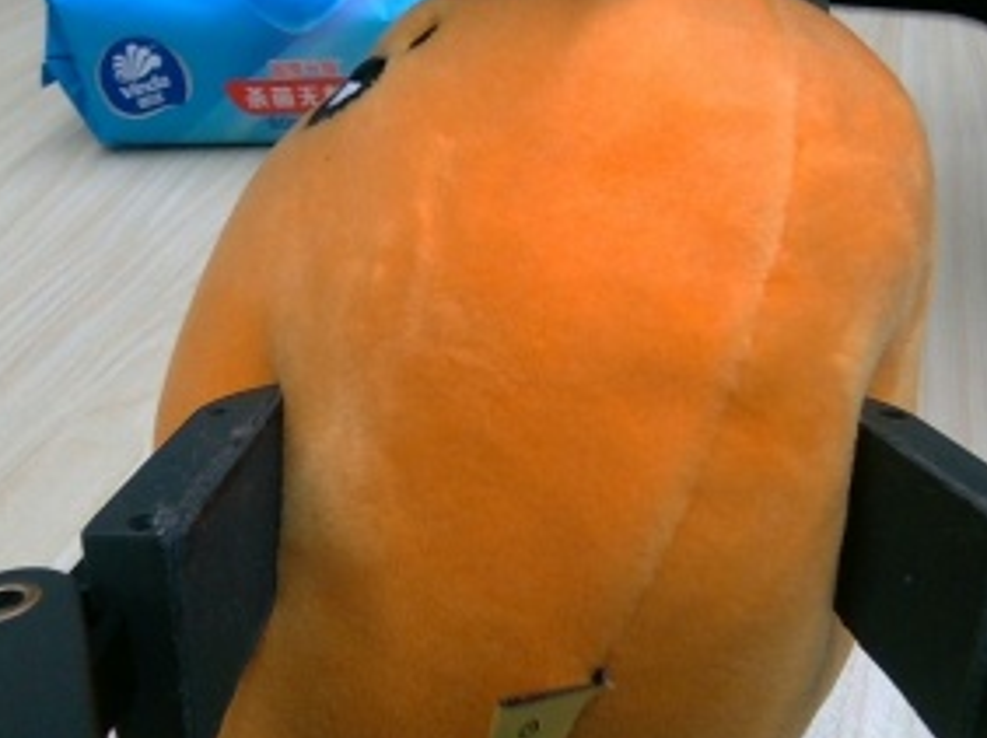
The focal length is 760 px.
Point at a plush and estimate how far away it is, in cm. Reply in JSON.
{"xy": [565, 278], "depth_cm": 6.9}
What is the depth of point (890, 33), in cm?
35.0
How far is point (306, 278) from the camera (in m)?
0.083
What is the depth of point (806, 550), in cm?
7.5
